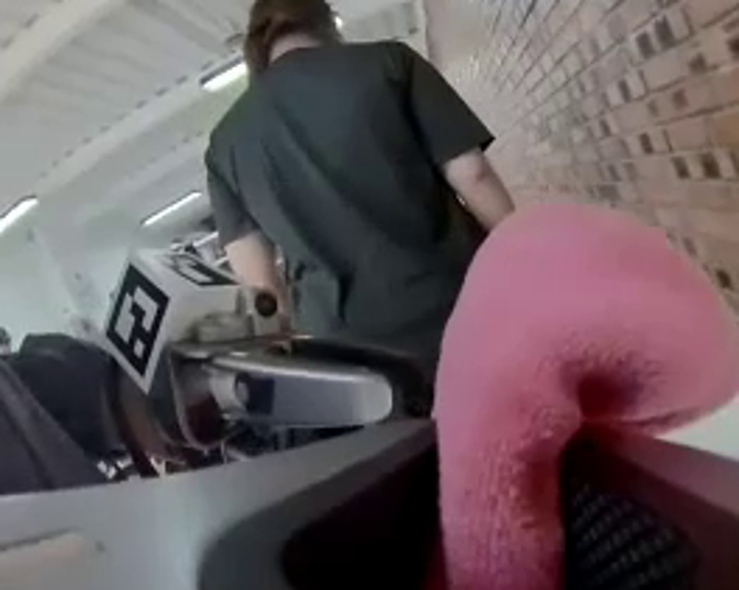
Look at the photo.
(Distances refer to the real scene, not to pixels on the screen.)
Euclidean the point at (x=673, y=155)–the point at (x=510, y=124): 139.8 cm
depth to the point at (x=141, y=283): 24.7 cm
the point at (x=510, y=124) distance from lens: 189.3 cm
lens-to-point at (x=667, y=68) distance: 51.5 cm
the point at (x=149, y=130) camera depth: 406.4 cm
